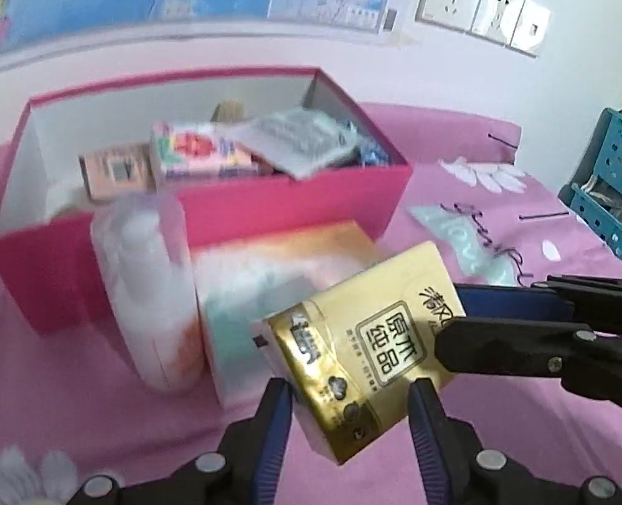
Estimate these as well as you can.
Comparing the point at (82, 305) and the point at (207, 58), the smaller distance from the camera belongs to the point at (82, 305).
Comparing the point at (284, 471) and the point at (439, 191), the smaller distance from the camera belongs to the point at (284, 471).
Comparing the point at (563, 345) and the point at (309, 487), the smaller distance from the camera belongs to the point at (563, 345).
